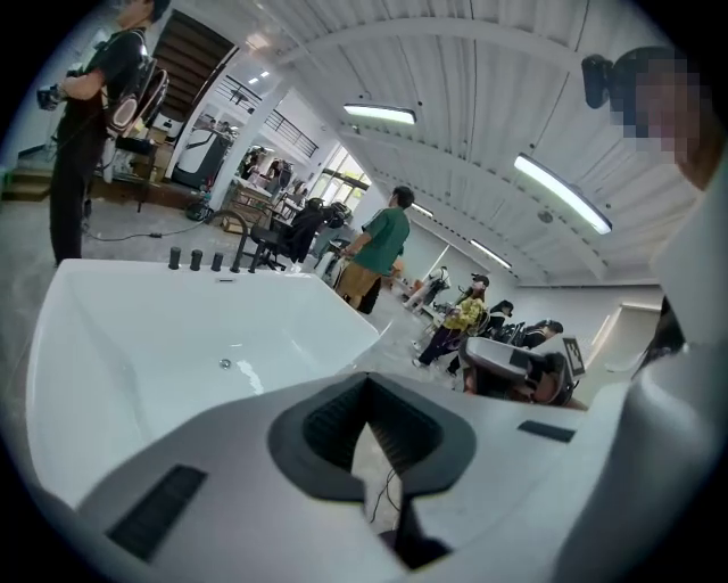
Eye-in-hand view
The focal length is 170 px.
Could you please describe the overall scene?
The photograph shows a large, bright indoor space with a white ribbed ceiling and long light fixtures, seen through a tilted fisheye lens. A white bathtub with black fittings stands in front of a gripper, while several people stand or work among equipment and furniture beyond it. One person at the upper right has a pixelated face.
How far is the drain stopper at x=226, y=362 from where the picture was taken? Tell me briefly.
I'd say 0.75m.
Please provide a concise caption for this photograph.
A fisheye view from a gripper shows a white bathtub in a busy indoor workspace with several people.
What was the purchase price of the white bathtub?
The purchase price of the bathtub cannot be determined from the photograph.
